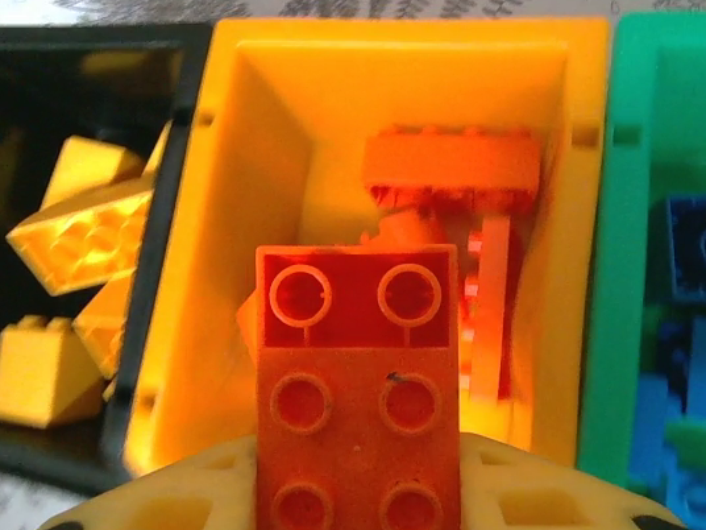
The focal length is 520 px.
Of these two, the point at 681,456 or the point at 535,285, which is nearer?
the point at 535,285

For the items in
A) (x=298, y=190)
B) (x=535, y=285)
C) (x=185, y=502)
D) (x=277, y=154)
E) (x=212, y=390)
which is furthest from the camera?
(x=298, y=190)

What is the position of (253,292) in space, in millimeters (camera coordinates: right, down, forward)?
(-37, 10, 192)

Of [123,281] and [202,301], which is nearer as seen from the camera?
[202,301]

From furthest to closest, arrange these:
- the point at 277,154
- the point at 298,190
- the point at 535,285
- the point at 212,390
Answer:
the point at 298,190, the point at 277,154, the point at 212,390, the point at 535,285

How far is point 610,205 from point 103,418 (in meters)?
0.22

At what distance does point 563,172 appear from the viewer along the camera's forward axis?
0.13 meters

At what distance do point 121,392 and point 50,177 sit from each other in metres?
0.14

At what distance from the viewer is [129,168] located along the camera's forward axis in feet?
0.75

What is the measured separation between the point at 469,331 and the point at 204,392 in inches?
3.62

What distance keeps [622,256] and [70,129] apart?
0.814ft

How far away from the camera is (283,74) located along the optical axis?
173mm

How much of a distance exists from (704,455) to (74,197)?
26.4 centimetres

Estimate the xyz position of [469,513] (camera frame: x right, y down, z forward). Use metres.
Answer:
(0.015, 0.031, 0.064)

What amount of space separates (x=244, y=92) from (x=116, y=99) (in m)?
0.09

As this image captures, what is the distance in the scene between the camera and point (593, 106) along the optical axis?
0.13m

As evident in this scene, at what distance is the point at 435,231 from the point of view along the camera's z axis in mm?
189

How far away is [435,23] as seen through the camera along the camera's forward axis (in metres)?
0.15

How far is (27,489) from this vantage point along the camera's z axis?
0.811ft

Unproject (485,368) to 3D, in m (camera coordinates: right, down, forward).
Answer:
(0.044, 0.034, 0.172)

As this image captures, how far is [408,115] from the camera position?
7.29 inches

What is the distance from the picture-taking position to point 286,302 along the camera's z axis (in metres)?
0.09
